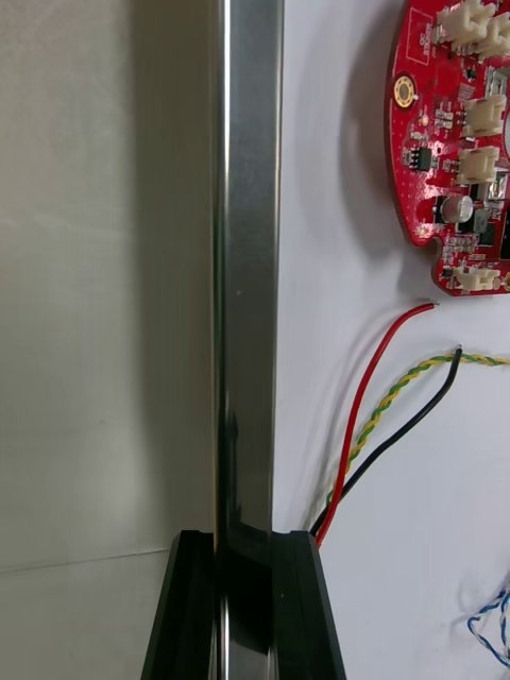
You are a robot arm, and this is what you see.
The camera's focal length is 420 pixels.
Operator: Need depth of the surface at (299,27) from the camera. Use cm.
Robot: 10.7 cm
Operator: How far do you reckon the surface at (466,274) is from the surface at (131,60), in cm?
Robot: 11.4 cm
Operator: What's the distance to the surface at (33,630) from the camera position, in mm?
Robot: 123 mm
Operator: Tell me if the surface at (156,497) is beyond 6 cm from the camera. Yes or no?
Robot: Yes
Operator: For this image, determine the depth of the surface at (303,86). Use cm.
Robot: 11.1 cm
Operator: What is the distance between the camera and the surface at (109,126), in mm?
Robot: 100 mm
